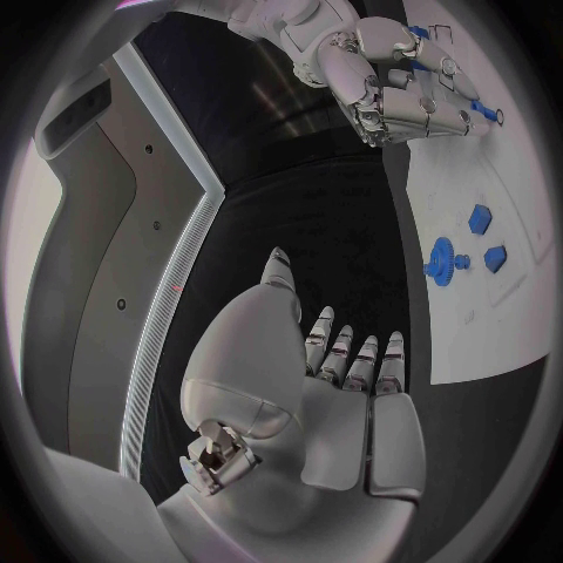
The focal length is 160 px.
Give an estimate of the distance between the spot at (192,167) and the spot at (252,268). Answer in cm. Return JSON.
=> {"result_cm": 120.1}
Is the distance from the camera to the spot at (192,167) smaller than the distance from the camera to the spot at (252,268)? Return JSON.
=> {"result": false}
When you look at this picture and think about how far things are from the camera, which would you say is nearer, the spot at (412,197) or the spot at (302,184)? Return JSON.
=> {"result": "spot at (412,197)"}
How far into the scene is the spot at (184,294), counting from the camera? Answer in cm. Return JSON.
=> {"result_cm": 112.3}
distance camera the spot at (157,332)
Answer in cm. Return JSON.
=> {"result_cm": 99.0}
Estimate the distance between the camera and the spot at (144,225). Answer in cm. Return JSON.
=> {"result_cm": 95.3}
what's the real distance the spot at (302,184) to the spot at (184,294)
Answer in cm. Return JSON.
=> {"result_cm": 117.6}
